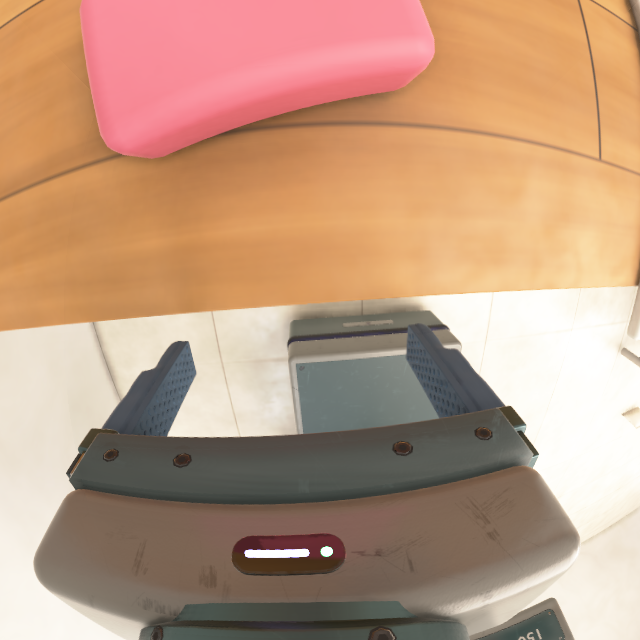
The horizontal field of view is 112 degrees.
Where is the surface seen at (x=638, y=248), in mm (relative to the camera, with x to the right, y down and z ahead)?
(247, -56, 163)

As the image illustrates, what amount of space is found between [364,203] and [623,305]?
5.371 ft

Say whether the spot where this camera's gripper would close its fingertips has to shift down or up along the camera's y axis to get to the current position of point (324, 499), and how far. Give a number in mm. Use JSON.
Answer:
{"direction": "down", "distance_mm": 20}

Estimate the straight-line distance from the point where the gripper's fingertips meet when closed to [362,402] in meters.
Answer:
0.673

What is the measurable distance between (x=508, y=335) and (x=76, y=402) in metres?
1.467

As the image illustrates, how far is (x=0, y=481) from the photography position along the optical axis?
42.0 centimetres

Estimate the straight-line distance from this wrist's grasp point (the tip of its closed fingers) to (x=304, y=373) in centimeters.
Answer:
60.0

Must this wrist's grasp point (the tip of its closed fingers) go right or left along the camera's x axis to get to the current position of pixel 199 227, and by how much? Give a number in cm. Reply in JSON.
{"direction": "left", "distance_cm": 4.8}

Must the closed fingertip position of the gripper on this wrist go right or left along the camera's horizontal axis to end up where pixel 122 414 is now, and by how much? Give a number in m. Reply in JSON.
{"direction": "left", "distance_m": 0.060}

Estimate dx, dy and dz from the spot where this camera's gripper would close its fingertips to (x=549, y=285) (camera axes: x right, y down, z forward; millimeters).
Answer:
(156, -37, 8)

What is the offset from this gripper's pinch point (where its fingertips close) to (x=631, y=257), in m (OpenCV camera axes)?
(0.249, -0.063, 0.003)

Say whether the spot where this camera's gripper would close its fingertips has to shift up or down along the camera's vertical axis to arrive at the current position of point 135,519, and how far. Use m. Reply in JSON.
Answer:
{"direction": "down", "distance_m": 0.024}

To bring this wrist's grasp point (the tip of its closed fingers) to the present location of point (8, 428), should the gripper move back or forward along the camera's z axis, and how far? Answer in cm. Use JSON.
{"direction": "forward", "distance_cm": 32.9}

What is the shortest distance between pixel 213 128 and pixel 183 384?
11.4 centimetres

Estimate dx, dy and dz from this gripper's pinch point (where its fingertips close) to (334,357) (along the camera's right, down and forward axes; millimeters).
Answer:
(44, 70, 579)

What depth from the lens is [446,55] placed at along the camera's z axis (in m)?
0.118

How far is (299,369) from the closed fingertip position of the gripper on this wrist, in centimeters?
59.4

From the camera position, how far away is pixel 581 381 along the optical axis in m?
1.181

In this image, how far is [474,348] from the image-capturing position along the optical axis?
3.456 feet

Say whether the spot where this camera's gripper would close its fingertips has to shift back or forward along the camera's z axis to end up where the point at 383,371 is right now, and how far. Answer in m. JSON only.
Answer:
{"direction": "forward", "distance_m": 0.602}
